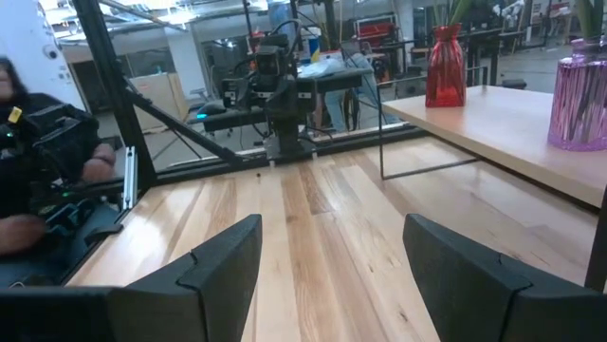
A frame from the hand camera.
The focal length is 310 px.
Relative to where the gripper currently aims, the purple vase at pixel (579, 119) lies 20.4 cm to the right and 1.1 cm up.
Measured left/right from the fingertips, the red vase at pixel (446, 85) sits 19.5 cm to the right.
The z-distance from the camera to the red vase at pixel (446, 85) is 44.6 cm.
